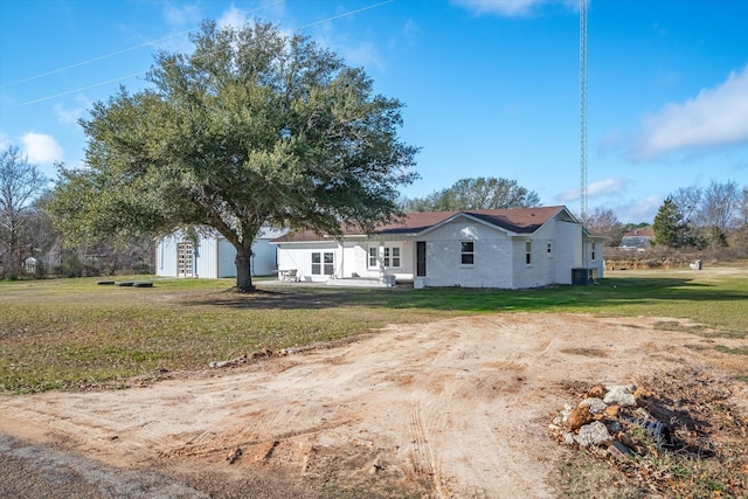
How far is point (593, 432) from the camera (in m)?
4.758
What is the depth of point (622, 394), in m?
5.664
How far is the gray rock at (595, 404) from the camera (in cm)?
544.3
